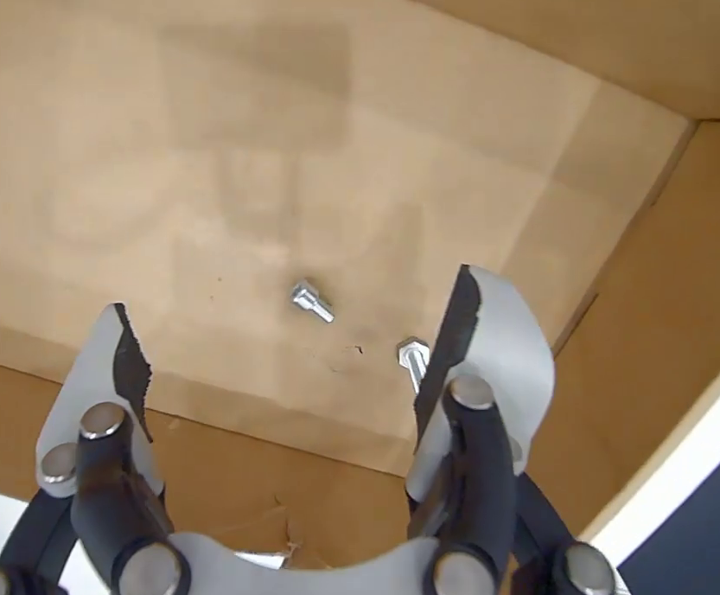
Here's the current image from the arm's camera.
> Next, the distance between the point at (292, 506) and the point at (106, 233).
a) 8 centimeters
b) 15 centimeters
b
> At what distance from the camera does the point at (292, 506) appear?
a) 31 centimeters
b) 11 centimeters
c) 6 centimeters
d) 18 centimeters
d
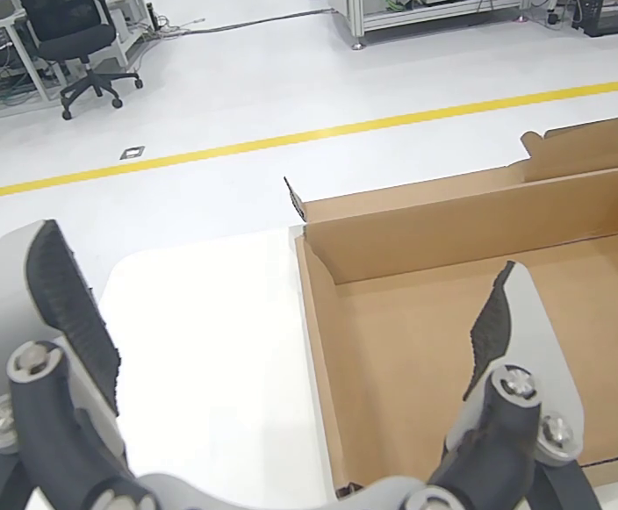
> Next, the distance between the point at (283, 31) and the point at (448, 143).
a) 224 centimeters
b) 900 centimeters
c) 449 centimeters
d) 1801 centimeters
a
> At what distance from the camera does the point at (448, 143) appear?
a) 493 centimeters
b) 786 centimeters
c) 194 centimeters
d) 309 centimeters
c
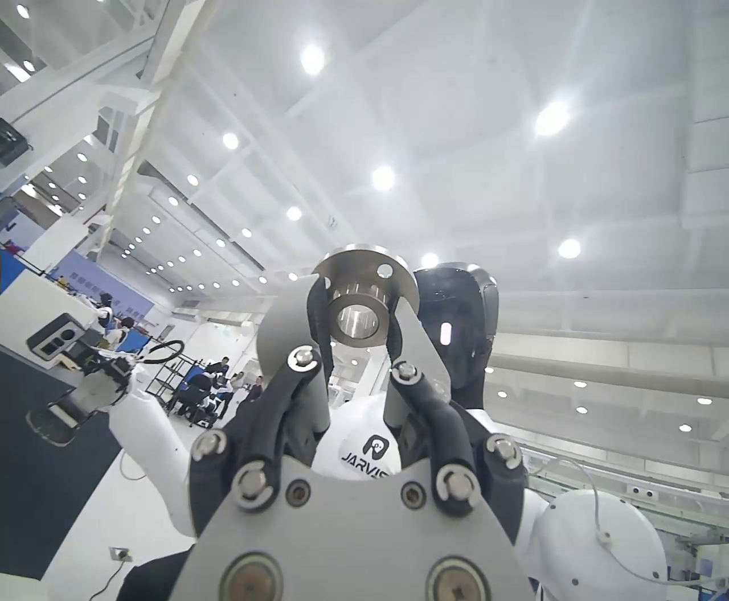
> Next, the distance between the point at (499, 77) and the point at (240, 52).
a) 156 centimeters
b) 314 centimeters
b
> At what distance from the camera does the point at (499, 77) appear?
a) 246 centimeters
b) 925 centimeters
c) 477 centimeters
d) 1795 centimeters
a
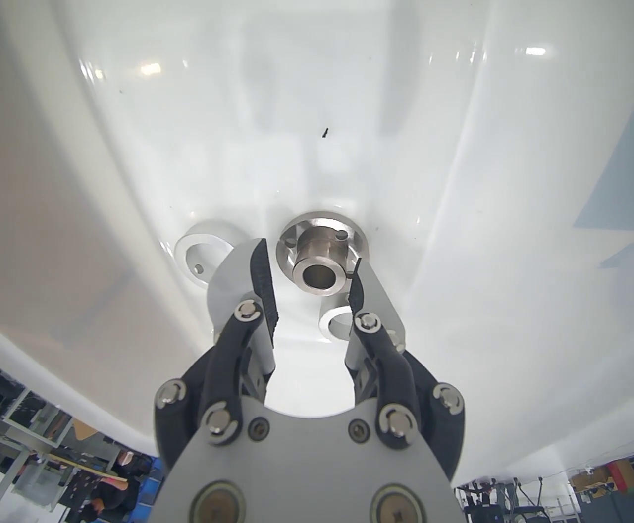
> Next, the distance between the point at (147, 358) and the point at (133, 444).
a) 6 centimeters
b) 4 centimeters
a
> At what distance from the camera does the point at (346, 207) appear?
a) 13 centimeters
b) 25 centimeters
a
